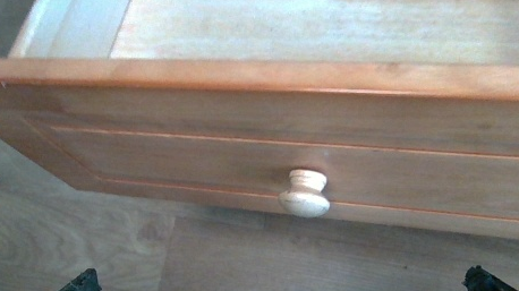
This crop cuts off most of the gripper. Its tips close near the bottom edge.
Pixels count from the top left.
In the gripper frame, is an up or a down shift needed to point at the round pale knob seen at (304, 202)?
down
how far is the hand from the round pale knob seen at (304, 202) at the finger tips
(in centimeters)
approximately 11.4 centimeters
